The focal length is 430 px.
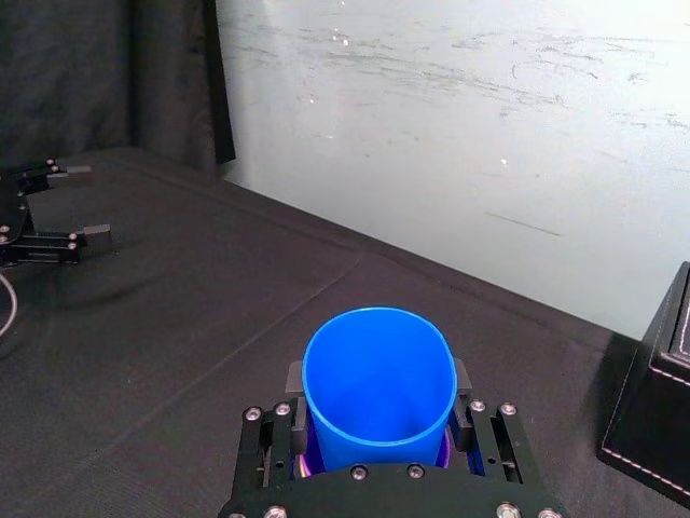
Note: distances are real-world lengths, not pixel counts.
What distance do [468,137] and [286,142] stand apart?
0.427 m

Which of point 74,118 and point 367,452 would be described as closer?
point 367,452

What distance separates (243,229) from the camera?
52.9 centimetres

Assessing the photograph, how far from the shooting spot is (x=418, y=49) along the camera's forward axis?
2.159 ft

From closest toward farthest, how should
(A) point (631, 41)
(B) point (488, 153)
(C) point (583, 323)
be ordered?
(C) point (583, 323) → (A) point (631, 41) → (B) point (488, 153)

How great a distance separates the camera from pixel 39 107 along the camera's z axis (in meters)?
0.670

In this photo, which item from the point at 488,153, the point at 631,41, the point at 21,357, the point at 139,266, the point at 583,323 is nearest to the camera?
the point at 21,357

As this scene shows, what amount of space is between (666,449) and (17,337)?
47.9cm

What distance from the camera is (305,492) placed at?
0.116 meters

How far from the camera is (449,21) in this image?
0.613 m

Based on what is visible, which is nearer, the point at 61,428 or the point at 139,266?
the point at 61,428

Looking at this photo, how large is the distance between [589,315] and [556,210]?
0.174 metres

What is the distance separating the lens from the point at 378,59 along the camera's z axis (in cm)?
70.9

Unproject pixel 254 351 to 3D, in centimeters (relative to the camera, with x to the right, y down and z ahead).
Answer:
(-7.8, 7.1, 35.2)

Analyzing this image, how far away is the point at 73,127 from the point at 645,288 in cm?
93.2

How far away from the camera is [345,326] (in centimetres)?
17.9

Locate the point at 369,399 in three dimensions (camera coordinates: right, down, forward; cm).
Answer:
(0.9, 6.3, 19.9)

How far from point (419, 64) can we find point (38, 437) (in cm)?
66.1

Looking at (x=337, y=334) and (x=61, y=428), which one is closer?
(x=337, y=334)

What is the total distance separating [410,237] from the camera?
0.817 metres

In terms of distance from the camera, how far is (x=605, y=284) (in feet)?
2.032

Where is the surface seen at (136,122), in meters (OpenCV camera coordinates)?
(-0.401, -0.270, 0.795)

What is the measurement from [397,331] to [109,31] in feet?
2.528
